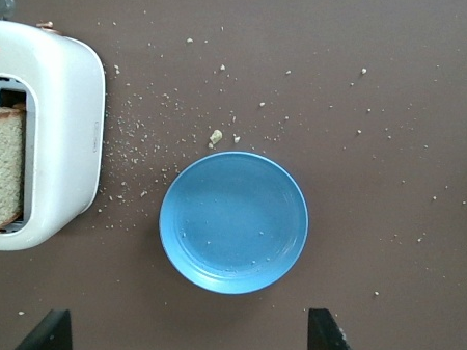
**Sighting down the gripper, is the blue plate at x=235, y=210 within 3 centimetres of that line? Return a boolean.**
False

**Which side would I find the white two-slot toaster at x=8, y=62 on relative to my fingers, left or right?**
Left.

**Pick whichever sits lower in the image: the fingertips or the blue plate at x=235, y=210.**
The fingertips.

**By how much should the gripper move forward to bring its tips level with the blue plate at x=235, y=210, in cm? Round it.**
Approx. 39 centimetres.

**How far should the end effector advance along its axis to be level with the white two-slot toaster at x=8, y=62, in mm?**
Approx. 211 millimetres.

